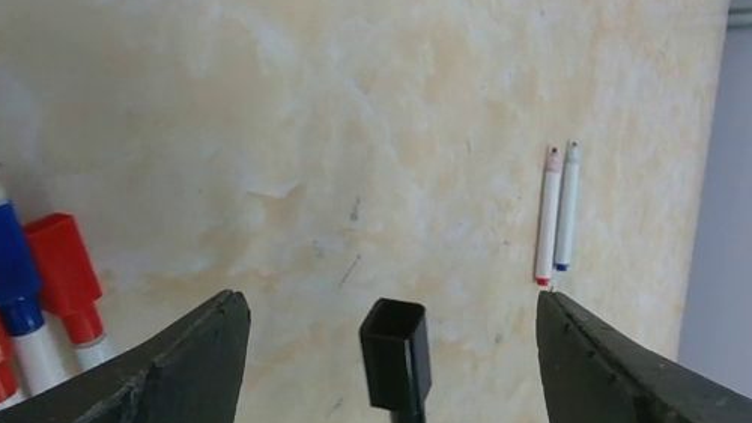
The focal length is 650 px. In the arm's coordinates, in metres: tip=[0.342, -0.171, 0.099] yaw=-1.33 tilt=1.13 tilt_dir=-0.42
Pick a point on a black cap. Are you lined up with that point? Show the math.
Black cap: at (394, 327)
Going straight down, the gripper lands at: (389, 307)
Error right in the picture ≈ -0.006 m
Error up in the picture ≈ -0.003 m
Picture right, in the arm's axes = (cos(yaw), sin(yaw)) = (cos(-1.33), sin(-1.33)) = (0.238, -0.971)
Picture up, in the arm's axes = (-sin(yaw), cos(yaw)) = (0.971, 0.238)
Move = error right · picture right + error up · picture up = -0.006 · (0.238, -0.971) + (-0.003) · (0.971, 0.238) = (-0.004, 0.005) m
New position = tip + move = (0.342, -0.171) + (-0.004, 0.005) = (0.338, -0.166) m
Distance to move = √((-0.004)² + 0.005²) = 0.006 m
Lined up (within 0.02 m)? 0.006 < 0.02, so yes
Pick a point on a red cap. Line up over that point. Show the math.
Red cap: at (71, 283)
Going straight down, the gripper lands at: (389, 307)
Error right in the picture ≈ -0.037 m
Error up in the picture ≈ 0.002 m
Picture right, in the arm's axes = (cos(yaw), sin(yaw)) = (cos(-1.33), sin(-1.33)) = (0.238, -0.971)
Picture up, in the arm's axes = (-sin(yaw), cos(yaw)) = (0.971, 0.238)
Move = error right · picture right + error up · picture up = -0.037 · (0.238, -0.971) + 0.002 · (0.971, 0.238) = (-0.007, 0.036) m
New position = tip + move = (0.342, -0.171) + (-0.007, 0.036) = (0.335, -0.135) m
Distance to move = √((-0.007)² + 0.036²) = 0.037 m
Already lined up (within 0.02 m)? 0.037 ≥ 0.02, so no
